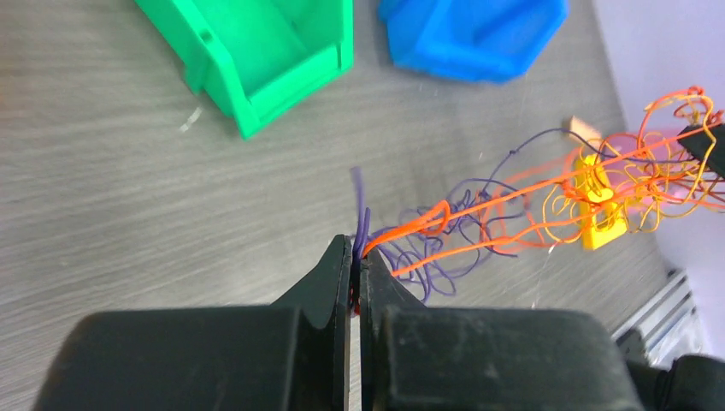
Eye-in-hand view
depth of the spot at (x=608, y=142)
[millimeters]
582
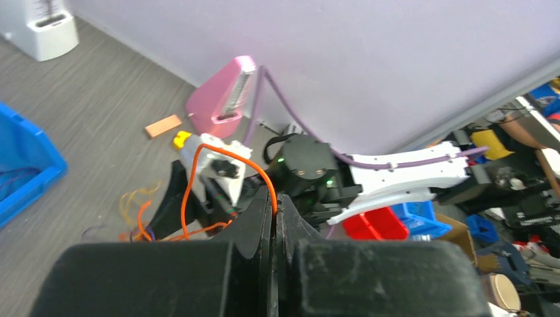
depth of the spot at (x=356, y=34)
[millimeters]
592
